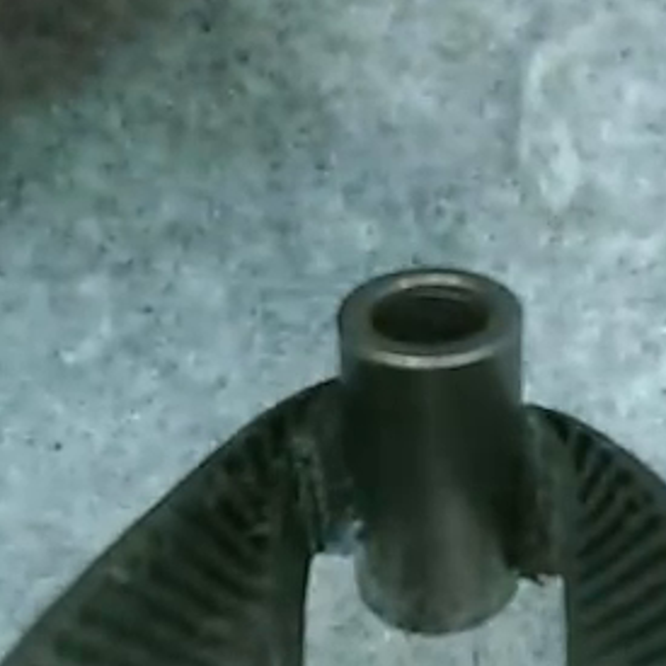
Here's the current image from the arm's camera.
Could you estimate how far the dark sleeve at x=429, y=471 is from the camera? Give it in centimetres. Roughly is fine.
11 centimetres

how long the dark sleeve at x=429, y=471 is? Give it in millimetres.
39 millimetres

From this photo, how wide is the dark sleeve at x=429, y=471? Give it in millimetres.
20 millimetres

